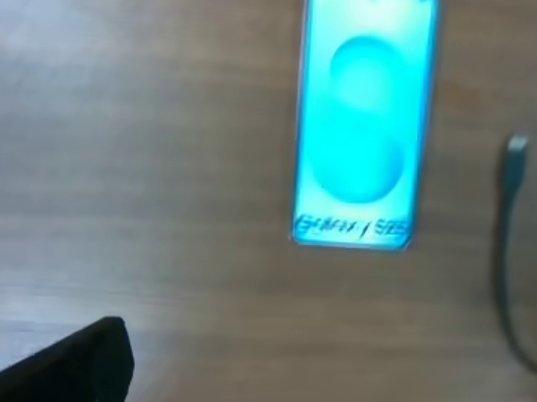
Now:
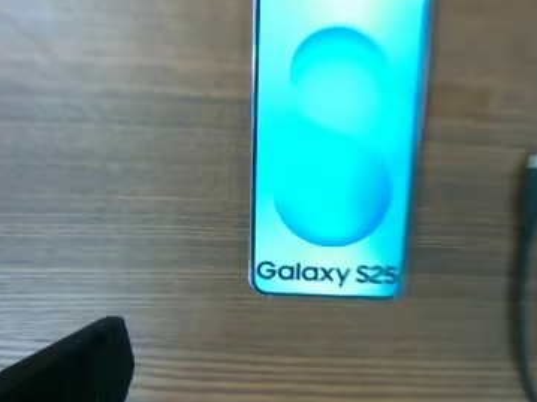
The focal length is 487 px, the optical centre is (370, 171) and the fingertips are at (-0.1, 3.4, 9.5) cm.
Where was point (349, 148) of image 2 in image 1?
[373, 126]
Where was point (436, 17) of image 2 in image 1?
[440, 30]
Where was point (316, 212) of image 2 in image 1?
[345, 176]
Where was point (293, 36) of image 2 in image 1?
[333, 42]
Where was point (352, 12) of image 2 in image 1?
[377, 26]
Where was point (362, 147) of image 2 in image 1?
[382, 127]
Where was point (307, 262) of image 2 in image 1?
[337, 215]
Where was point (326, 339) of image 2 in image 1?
[346, 284]
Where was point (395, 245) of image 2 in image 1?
[405, 204]
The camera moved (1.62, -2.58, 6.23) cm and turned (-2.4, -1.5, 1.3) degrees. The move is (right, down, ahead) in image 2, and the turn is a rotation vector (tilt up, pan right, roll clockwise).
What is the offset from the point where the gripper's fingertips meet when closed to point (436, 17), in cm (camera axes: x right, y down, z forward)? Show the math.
Same point in image 1: (440, 30)
Lens distortion: small, but there's too little parallax to triangulate reliably
Depth ≈ 20.6 cm
Right of the camera = (x - centre x) × depth / focal length = (436 - 370) × 20.6 / 487 = 2.8 cm
Down from the camera = (y - centre y) × depth / focal length = (17 - 171) × 20.6 / 487 = -6.5 cm
From the fingertips = (right, down, depth) - fingertips = (2.8, -6.5, 20.6) - (-0.1, 3.4, 9.5) = (2.9, -9.9, 11.1) cm
Between the fingers? no
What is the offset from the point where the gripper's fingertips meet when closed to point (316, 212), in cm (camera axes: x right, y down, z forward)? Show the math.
Same point in image 1: (345, 176)
Lens distortion: small
With the camera's turn undone = (345, 176) rotated by (2.4, 1.5, -1.3) degrees = (358, 156)
Parallax in y = 156 - 212 = -56 px
Pixels from centre = 156 - 171 = -15 px
Depth = (focal length × move down - pixels from centre × move ahead) / parallax = (487 × (-2.58) - (-15) × 6.23) / (-56) = (-1256.46 - (-93.45)) / (-56) = -1163.01 / (-56) = 20.8 cm
Right of the camera = (x - centre x) × depth / focal length = (316 - 370) × 20.8 / 487 = -2.3 cm
Down from the camera = (y - centre y) × depth / focal length = (212 - 171) × 20.8 / 487 = 1.8 cm
From the fingertips = (right, down, depth) - fingertips = (-2.3, 1.8, 20.8) - (-0.1, 3.4, 9.5) = (-2.2, -1.6, 11.3) cm
Between the fingers? no
